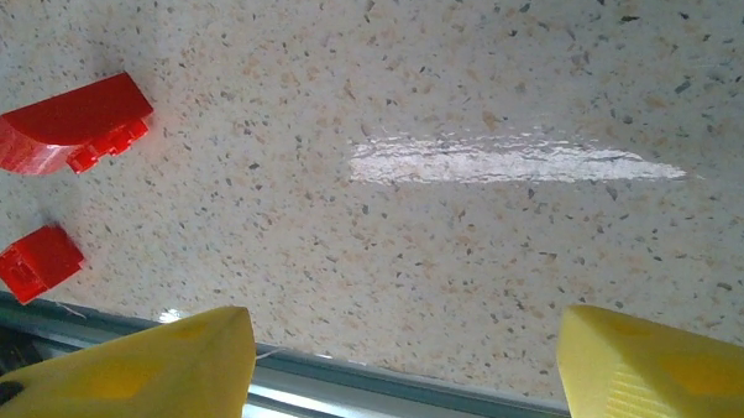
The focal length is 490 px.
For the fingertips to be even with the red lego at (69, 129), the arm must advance 8.7 cm.
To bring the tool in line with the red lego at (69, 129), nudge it left.
